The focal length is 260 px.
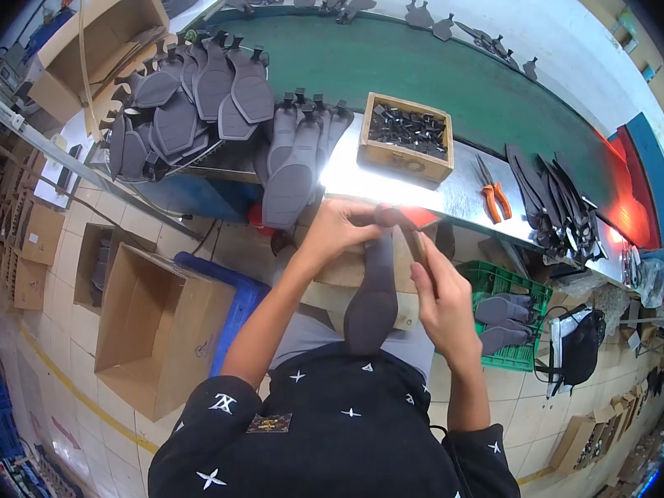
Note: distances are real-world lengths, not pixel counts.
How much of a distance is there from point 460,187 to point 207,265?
93.4 cm

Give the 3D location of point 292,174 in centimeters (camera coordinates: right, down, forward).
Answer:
(-7.0, -13.2, 43.8)

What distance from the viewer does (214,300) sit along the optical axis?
731 millimetres

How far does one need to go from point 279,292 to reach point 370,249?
0.15 metres

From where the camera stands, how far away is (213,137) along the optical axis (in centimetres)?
38.8

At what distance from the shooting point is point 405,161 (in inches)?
17.02

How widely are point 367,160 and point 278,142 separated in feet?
0.57

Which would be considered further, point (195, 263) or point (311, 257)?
point (195, 263)

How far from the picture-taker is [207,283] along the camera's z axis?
66.0 centimetres

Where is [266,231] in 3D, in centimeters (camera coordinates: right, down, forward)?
(-32.2, -8.5, 122.0)

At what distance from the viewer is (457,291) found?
0.24m

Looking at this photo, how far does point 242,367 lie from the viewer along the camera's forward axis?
34.9cm

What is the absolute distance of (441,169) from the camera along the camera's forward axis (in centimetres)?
42.8

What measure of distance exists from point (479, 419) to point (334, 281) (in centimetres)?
32.5

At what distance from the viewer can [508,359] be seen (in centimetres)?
62.1

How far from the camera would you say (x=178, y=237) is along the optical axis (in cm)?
124.6

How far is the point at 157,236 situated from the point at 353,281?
1.35 meters

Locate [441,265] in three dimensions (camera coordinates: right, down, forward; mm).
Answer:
(120, 18, 260)

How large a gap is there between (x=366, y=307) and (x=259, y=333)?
170 mm
